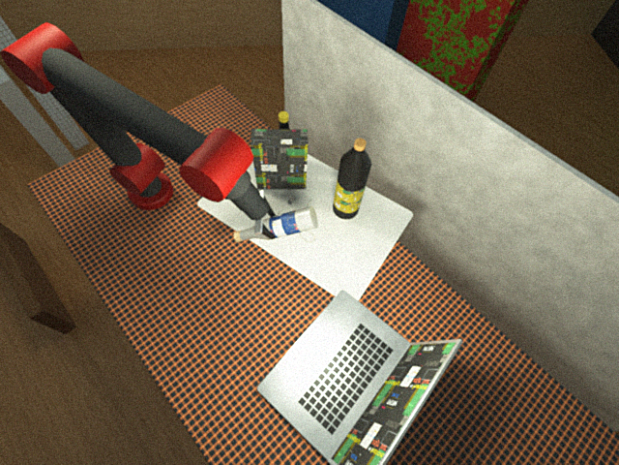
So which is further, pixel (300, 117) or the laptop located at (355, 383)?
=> pixel (300, 117)
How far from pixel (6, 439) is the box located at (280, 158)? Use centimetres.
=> 181.6 cm
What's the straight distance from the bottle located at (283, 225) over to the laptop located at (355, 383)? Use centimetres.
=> 44.5 cm
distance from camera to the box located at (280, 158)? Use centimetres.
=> 108.9 cm
